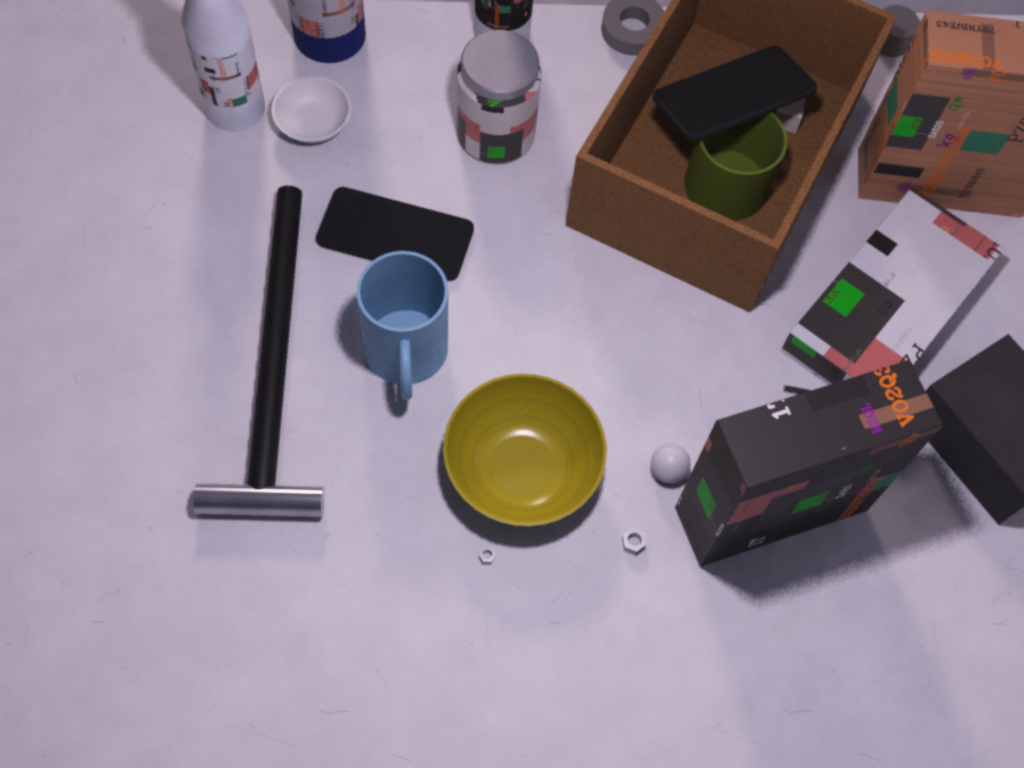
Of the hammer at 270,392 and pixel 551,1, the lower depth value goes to the hammer at 270,392.
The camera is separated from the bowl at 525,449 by 119 centimetres.
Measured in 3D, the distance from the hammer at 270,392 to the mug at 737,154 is 53 centimetres.
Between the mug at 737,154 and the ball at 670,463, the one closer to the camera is the ball.
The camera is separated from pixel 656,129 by 134 centimetres.
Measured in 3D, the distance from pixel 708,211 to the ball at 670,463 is 23 centimetres.
